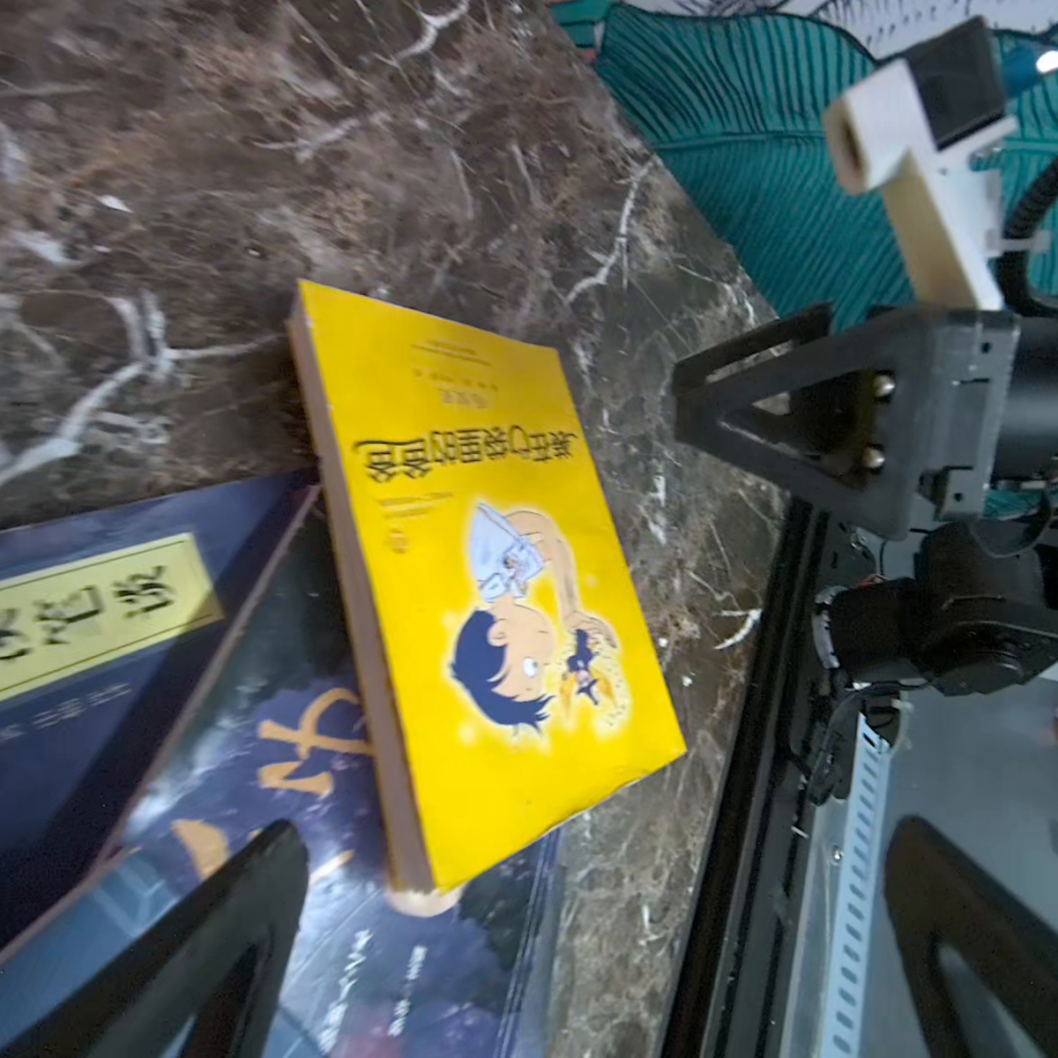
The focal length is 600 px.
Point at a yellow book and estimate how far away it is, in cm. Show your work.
Pixel: (516, 703)
Endpoints: (445, 321), (543, 833)
Size in pixels = √((543 − 445)² + (833 − 321)²) = 521 px
True size ≈ 21.0 cm
Distance from the camera = focal length × true size ÷ size in pixels = 600 × 21.0 ÷ 521 = 24.2 cm
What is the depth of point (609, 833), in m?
0.289
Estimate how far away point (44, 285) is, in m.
0.207
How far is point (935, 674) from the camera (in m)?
0.359
